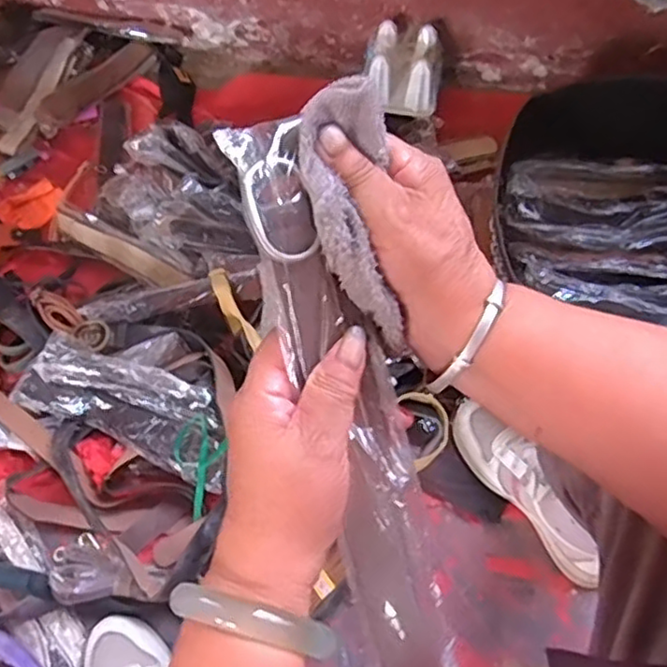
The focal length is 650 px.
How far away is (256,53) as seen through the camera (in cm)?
112.5

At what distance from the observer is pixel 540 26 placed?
991 mm

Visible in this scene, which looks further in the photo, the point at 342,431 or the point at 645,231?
the point at 645,231

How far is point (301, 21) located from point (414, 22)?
0.611ft

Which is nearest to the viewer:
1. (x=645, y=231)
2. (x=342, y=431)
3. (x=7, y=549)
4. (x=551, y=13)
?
(x=342, y=431)

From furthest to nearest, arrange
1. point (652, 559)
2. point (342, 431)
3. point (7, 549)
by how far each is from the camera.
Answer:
point (7, 549)
point (652, 559)
point (342, 431)

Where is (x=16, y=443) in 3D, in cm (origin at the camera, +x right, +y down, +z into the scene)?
(-39.3, 13.6, 80.4)

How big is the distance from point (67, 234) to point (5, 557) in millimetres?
449

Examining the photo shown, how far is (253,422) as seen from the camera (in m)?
0.29

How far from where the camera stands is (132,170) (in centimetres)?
83.4

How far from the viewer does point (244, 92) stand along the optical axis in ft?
3.55

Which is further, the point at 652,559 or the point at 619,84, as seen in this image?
the point at 619,84

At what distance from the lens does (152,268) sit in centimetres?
88.2

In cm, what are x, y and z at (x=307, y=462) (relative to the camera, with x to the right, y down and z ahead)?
(-1.1, 5.5, 28.3)

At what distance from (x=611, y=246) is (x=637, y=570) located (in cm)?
56.8

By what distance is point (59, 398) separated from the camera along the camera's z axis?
0.81 meters

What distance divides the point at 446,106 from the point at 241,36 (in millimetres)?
381

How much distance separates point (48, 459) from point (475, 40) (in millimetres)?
884

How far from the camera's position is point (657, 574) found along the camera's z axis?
39.8 cm

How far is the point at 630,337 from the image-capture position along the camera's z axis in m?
0.32

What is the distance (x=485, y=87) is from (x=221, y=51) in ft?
1.54

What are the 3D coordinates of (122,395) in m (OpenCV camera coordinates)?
(-0.259, 0.075, 0.794)
